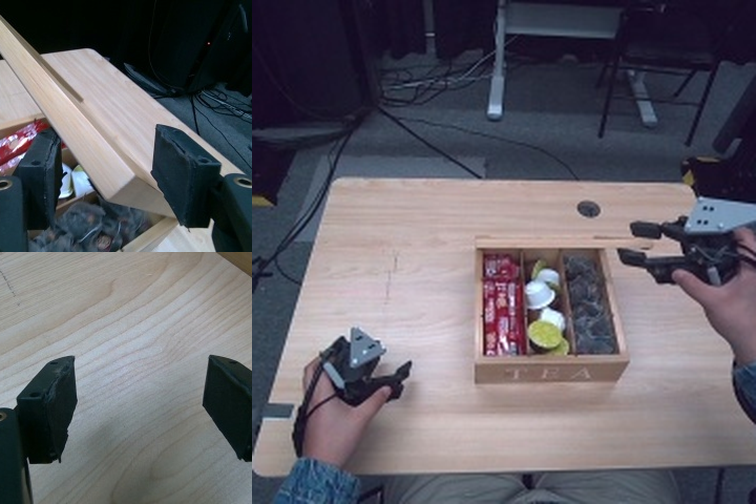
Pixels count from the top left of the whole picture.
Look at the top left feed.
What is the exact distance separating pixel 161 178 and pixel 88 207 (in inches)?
6.68

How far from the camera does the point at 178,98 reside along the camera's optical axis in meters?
1.87

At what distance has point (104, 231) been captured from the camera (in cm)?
24.0

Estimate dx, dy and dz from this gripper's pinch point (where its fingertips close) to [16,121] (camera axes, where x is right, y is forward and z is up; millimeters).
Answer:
(-146, 192, 13)

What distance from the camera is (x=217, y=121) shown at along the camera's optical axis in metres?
1.76

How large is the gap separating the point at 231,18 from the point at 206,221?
1.59 metres

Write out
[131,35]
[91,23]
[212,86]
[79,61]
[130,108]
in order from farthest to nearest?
1. [212,86]
2. [131,35]
3. [91,23]
4. [79,61]
5. [130,108]

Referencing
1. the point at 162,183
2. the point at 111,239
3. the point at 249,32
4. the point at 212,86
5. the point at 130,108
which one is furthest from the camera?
the point at 212,86

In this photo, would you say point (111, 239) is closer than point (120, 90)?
Yes

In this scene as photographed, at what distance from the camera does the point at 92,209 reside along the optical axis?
244mm

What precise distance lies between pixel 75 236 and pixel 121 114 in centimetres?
30.6

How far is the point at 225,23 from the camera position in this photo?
1.44m

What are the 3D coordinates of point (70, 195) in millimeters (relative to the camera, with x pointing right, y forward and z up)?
(-68, 273, -86)

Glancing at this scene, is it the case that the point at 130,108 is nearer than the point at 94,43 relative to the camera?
Yes

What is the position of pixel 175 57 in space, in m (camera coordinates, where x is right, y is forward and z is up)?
(0.330, 1.626, 0.469)

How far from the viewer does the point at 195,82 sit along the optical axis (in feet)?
5.78

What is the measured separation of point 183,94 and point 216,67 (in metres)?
0.30

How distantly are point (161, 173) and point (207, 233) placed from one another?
0.30 meters

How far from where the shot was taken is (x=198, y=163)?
0.239 ft

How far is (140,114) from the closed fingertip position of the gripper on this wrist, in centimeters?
40.5

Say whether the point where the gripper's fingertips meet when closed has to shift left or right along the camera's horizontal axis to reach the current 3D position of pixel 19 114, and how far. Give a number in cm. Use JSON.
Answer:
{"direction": "left", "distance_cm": 19.7}

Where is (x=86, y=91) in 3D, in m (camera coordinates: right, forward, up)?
(-0.093, 0.529, 0.080)

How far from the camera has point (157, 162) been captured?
0.326 feet

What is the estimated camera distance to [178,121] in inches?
20.90

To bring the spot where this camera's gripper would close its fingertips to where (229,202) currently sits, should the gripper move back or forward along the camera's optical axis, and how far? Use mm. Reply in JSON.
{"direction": "back", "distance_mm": 47}

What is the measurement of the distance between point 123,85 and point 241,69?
1.76 m
